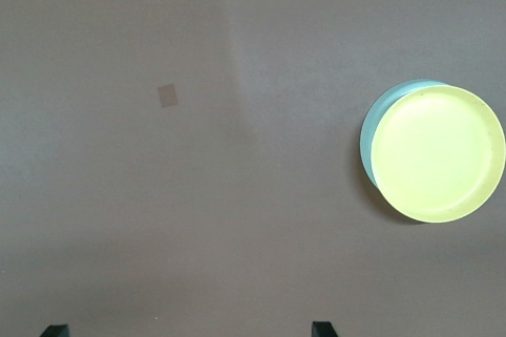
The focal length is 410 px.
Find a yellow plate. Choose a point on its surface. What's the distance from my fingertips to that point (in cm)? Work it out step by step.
Where the fingertips would meet: at (192, 330), depth ≈ 16.4 cm
Yellow plate: at (438, 145), depth ≈ 56.4 cm
Forward = object depth - fingertip depth = 56.4 - 16.4 = 40.0 cm
Right of the fingertips ≈ 31.7 cm
Down from the fingertips ≈ -10.6 cm
Distance = √(forward² + right² + down²) = √(40.0² + 31.7² + (-10.6)²) = 52.1 cm
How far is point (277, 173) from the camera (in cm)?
57.5
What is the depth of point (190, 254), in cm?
57.9
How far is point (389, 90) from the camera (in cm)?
56.5
